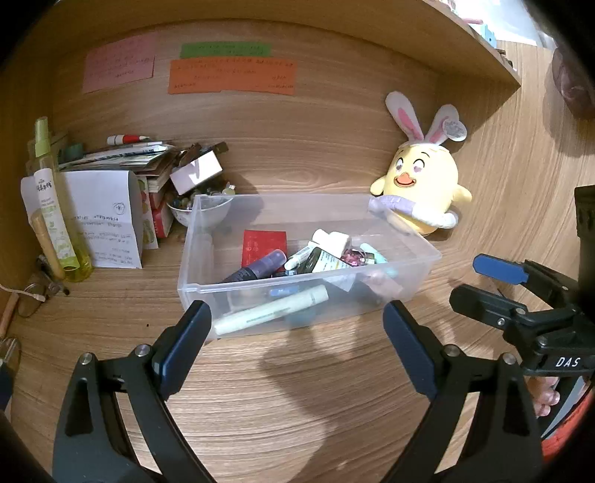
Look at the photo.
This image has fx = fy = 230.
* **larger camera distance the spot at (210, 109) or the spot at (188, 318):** the spot at (210, 109)
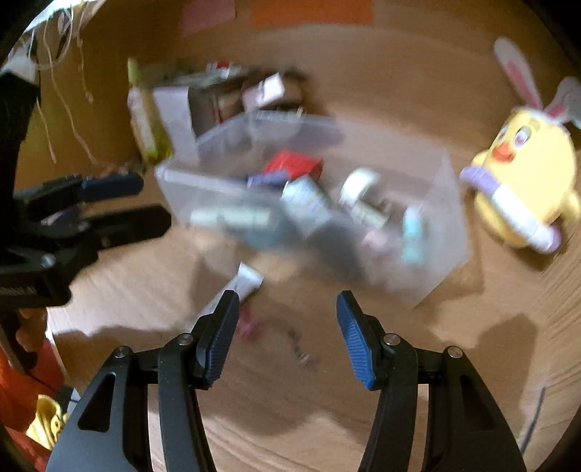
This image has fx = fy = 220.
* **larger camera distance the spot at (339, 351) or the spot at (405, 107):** the spot at (405, 107)
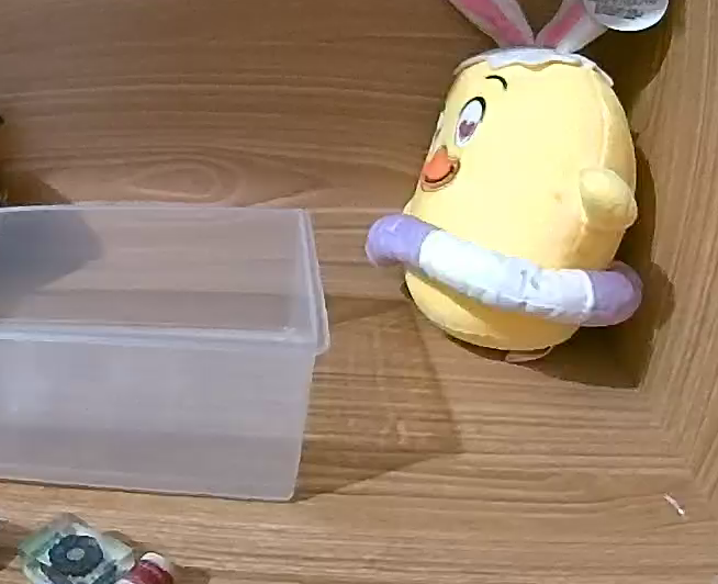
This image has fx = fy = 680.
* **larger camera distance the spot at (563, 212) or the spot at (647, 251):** the spot at (647, 251)
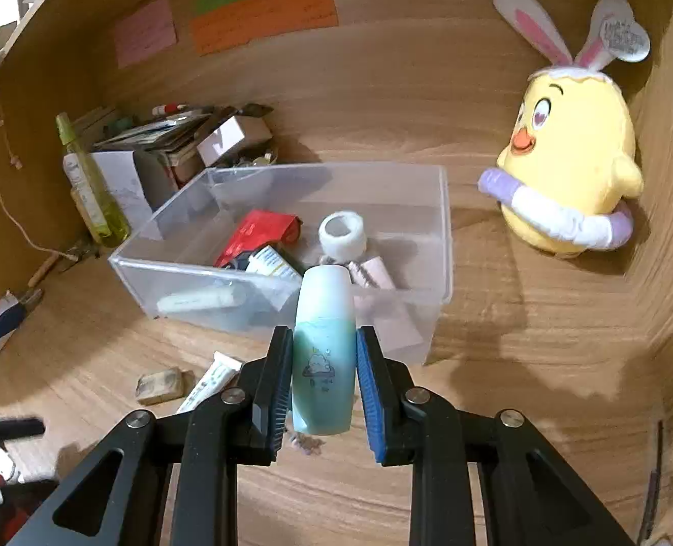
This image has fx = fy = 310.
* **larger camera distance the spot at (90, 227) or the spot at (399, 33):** the spot at (90, 227)
